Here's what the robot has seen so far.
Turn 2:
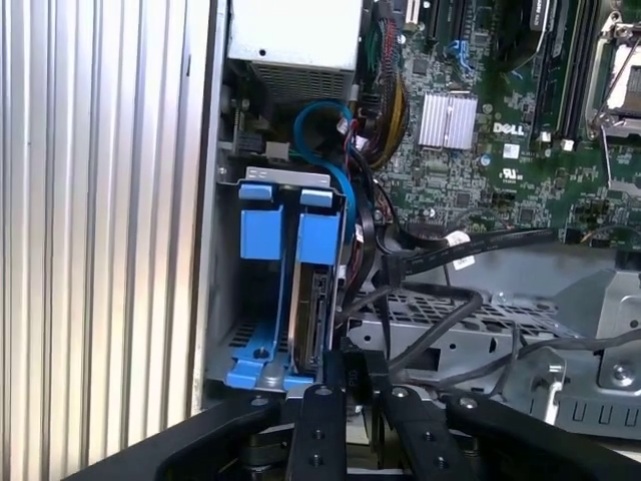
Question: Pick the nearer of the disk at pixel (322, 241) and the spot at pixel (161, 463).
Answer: The spot at pixel (161, 463).

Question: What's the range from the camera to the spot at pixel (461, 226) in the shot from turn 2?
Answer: 344 mm.

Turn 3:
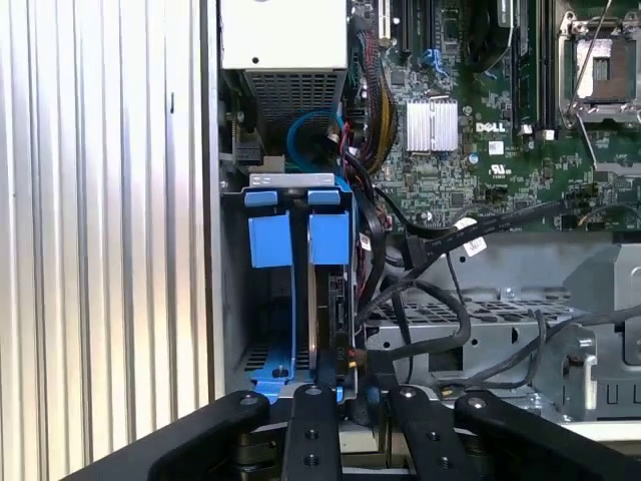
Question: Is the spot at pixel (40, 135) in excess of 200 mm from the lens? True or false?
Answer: True.

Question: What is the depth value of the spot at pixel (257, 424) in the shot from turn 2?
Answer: 108 mm.

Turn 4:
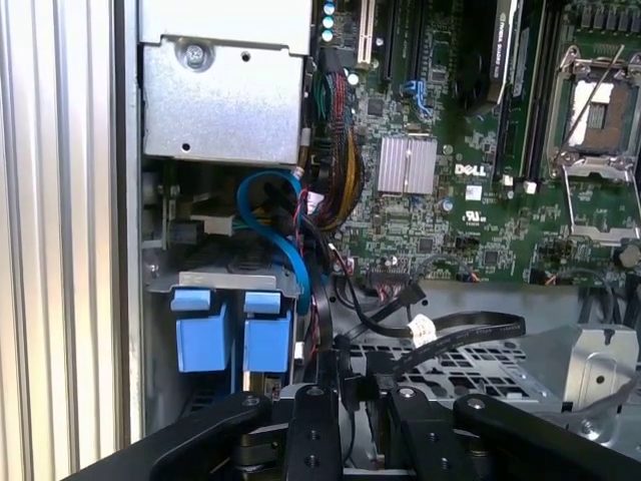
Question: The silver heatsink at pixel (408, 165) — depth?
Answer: 306 mm.

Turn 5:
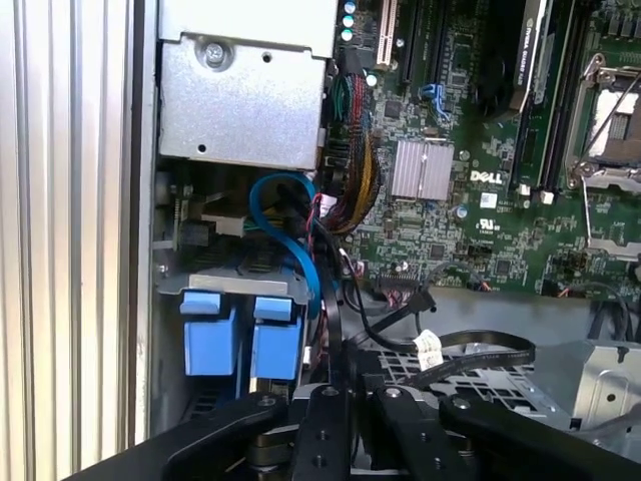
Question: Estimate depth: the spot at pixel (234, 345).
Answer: 189 mm.

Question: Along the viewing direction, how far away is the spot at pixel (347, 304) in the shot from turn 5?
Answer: 328 mm.

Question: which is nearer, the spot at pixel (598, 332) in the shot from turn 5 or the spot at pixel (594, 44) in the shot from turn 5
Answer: The spot at pixel (594, 44) in the shot from turn 5.

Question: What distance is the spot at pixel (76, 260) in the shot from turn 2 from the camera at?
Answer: 364 mm.

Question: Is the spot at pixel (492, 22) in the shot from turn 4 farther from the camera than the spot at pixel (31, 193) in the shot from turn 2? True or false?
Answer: False.

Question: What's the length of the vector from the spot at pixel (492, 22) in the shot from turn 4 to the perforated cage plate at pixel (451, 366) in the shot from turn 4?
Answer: 241 mm.

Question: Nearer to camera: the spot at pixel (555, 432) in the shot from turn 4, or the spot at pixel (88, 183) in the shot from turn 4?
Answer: The spot at pixel (555, 432) in the shot from turn 4.

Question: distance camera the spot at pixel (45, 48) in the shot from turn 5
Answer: 290 mm.

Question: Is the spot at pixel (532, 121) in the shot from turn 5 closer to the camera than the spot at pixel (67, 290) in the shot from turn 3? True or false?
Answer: True.

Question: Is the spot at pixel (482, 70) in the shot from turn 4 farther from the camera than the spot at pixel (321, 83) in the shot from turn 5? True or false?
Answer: True.

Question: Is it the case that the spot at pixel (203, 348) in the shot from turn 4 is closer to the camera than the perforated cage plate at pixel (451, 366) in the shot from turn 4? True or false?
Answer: True.

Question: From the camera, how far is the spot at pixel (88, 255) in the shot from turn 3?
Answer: 348 mm.

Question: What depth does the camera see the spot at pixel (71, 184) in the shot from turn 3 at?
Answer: 345 mm.

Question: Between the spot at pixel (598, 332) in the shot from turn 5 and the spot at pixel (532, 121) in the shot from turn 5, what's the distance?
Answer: 203 mm.

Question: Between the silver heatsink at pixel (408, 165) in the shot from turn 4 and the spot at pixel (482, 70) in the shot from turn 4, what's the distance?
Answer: 85 mm.

